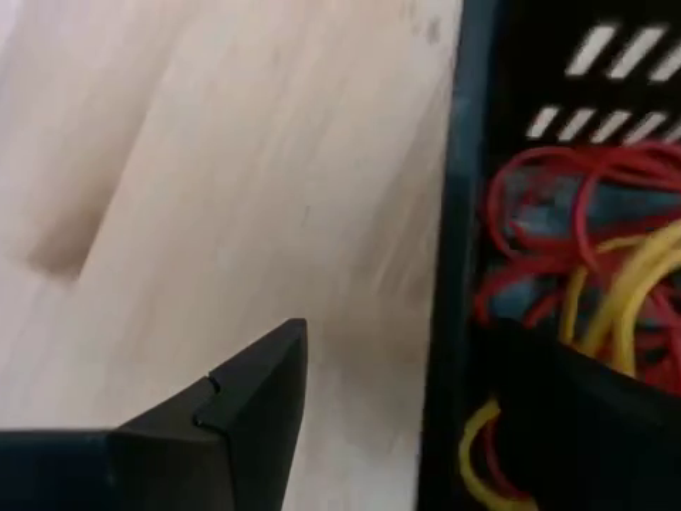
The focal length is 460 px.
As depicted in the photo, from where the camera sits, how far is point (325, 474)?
4.44 inches

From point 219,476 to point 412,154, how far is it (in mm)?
84

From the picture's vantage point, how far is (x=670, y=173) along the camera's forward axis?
0.339 ft

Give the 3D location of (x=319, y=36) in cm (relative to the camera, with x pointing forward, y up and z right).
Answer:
(11.7, 5.6, -0.5)

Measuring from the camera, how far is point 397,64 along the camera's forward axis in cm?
11.4

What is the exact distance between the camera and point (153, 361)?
0.391 ft

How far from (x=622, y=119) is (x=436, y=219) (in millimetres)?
49

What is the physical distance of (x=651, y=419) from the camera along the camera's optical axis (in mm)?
59

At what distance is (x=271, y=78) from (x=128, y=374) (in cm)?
8.5

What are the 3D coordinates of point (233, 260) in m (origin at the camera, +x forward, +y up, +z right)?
(0.117, -0.001, -0.027)

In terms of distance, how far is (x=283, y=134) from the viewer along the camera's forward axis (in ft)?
0.384

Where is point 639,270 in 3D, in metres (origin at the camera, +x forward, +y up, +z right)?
(0.095, -0.003, 0.063)

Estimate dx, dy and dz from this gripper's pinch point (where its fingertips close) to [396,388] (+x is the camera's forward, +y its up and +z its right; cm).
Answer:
(0.3, -1.3, 0.0)

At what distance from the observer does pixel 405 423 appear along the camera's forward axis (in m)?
0.111

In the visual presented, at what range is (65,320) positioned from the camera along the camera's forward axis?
0.123 metres

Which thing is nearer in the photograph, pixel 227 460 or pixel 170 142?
pixel 227 460

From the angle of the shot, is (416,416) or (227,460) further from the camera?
(416,416)

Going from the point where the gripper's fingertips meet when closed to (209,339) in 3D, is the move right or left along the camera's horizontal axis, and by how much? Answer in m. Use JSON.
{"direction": "left", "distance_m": 0.047}

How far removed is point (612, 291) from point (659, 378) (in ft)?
0.078

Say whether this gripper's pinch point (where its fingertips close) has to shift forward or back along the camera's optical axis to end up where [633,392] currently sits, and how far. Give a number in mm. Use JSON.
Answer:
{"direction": "back", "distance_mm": 42}

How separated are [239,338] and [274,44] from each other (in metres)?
0.076

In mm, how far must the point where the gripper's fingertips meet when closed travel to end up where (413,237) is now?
24

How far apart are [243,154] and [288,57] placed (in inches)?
1.07

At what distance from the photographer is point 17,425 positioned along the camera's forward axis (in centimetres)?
12.4
